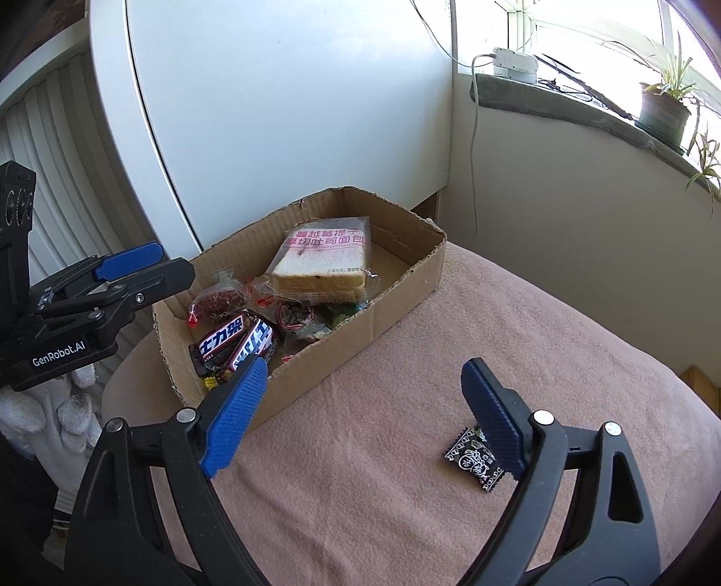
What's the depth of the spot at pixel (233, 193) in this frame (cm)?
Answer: 29.9
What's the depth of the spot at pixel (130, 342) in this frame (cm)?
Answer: 34.8
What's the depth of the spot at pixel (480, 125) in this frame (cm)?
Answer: 53.0
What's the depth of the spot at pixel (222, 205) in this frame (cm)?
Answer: 29.5
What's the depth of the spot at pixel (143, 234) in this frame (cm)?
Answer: 32.4
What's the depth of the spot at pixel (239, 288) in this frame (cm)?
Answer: 25.6
